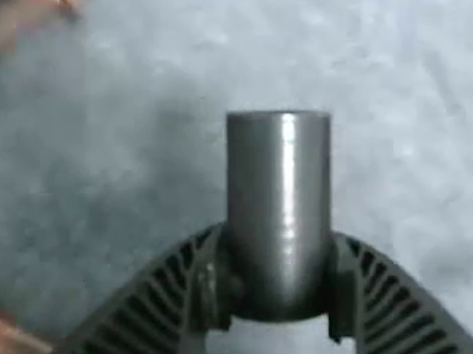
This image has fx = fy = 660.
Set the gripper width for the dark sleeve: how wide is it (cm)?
1.8 cm

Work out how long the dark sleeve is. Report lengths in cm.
3.6 cm

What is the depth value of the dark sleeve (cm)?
11.0 cm

